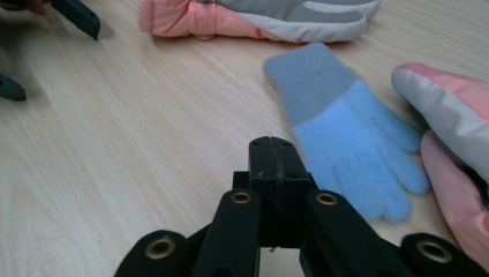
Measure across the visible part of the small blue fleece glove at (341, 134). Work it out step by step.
Actual size ≈ 12.3 cm
Opposite edges: (265, 63), (405, 193)
Size in pixels = sqrt((405 - 265)^2 + (193 - 63)^2) = 191 px
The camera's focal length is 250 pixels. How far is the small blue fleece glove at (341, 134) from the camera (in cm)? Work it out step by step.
Distance = focal length * actual size / size in pixels = 250 * 12.3 / 191 = 16.1 cm
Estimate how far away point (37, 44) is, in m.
0.23
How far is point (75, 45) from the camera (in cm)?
22.9
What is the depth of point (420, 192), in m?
0.14
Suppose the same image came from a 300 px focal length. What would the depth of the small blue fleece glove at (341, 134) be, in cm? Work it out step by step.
Distance = focal length * actual size / size in pixels = 300 * 12.3 / 191 = 19.3 cm
